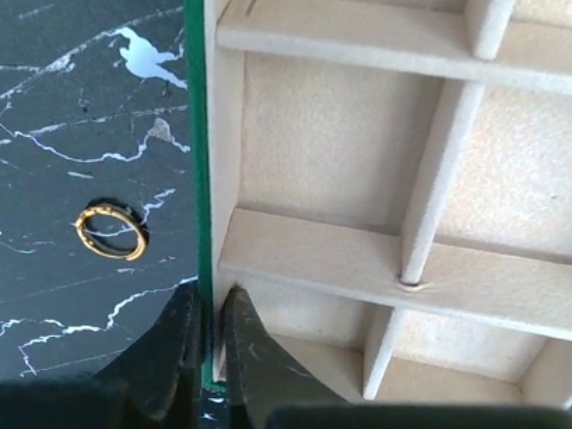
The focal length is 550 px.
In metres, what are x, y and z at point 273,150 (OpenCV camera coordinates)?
(-0.003, -0.014, 0.122)

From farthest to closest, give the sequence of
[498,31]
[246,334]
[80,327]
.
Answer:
[80,327] > [246,334] > [498,31]

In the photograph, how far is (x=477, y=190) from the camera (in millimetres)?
117

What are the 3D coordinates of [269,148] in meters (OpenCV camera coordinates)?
(-0.004, -0.015, 0.122)

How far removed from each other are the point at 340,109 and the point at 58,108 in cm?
6.9

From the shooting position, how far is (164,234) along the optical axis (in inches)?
5.97

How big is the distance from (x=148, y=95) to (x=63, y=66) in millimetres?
21

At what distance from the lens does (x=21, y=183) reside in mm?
150

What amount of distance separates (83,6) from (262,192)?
56 mm

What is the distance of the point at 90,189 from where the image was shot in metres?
0.146

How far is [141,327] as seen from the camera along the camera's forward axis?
0.612ft

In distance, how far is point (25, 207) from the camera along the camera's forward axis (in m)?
0.157

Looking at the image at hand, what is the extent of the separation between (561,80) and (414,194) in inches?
1.55

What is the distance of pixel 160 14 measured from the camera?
0.109 m

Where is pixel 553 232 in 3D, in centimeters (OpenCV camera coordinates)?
(5.5, 0.4, 12.0)

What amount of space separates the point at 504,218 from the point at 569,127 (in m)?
0.023

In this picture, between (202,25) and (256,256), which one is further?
(256,256)

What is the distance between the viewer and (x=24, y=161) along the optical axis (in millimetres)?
144

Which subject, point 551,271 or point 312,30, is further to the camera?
point 551,271

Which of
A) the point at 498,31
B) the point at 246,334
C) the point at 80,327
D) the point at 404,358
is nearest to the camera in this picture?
the point at 498,31

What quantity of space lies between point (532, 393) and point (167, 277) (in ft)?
0.347

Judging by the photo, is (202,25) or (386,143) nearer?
(202,25)

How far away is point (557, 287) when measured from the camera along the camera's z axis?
0.394 feet
